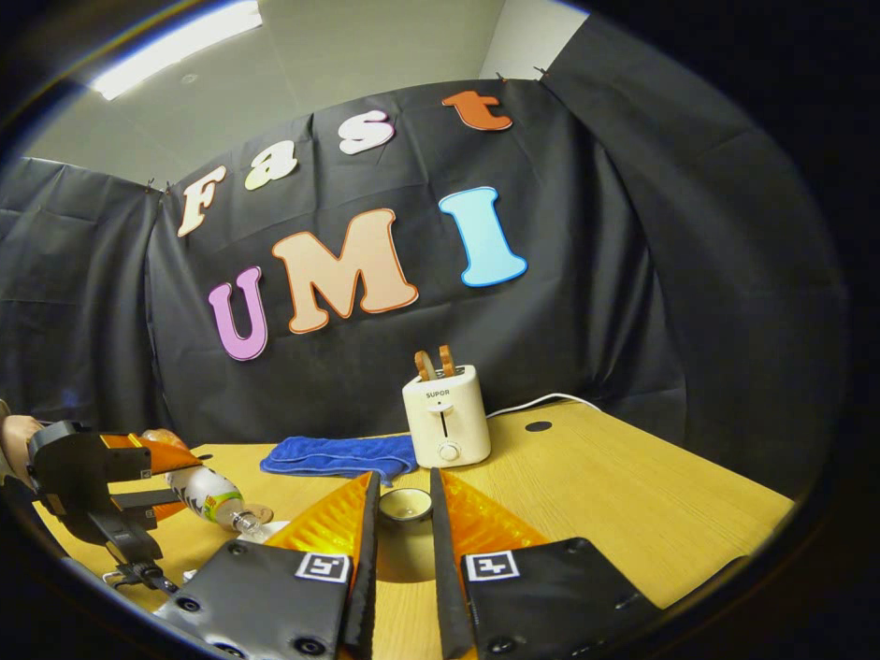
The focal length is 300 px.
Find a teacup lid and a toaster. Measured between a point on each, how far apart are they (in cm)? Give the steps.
Teacup lid: at (405, 505), depth ≈ 12.1 cm
Toaster: at (447, 415), depth ≈ 45.0 cm
Offset in the image plane ≈ 7.4 cm
Depth offset = 45.0 - 12.1 = 32.9 cm
Distance = sqrt(offset in the image plane^2 + depth offset^2) = sqrt(7.4^2 + 32.9^2) = 33.7 cm
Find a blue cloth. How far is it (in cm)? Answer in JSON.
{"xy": [339, 456], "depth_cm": 52.2}
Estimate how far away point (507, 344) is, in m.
0.687
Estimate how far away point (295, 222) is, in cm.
86.0
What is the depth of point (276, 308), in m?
0.848
